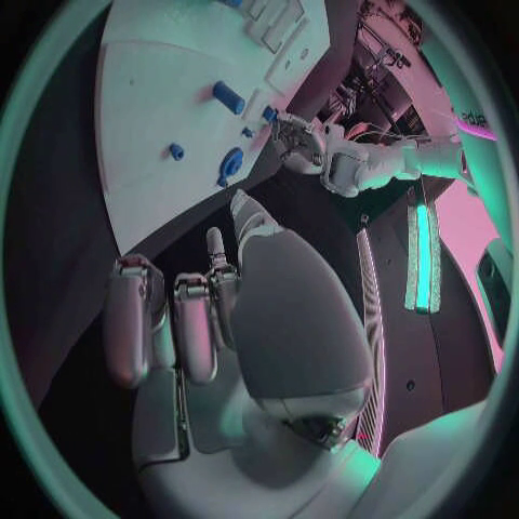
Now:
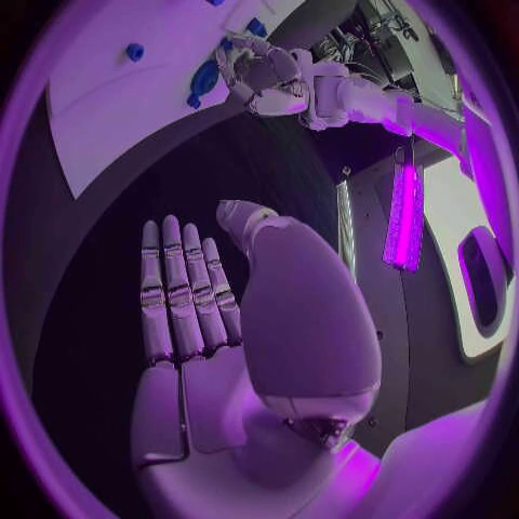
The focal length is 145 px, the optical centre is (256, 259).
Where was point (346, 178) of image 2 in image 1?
[365, 226]
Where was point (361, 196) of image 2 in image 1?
[381, 243]
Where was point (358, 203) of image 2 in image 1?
[379, 251]
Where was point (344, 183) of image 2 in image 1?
[363, 231]
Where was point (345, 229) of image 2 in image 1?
[368, 280]
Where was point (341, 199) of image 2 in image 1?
[361, 249]
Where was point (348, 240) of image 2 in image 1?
[372, 292]
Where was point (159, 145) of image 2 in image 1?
[192, 217]
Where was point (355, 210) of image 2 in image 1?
[376, 258]
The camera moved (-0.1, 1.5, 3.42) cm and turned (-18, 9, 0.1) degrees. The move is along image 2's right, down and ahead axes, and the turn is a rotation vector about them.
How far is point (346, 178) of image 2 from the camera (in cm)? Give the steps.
Same point in image 1: (365, 226)
Lens distortion: too large to triangulate
Depth by eye ≈ 260.0 cm
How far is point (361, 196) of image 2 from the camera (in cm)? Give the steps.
Same point in image 1: (381, 243)
Lens distortion: too large to triangulate
Depth by eye ≈ 212.8 cm
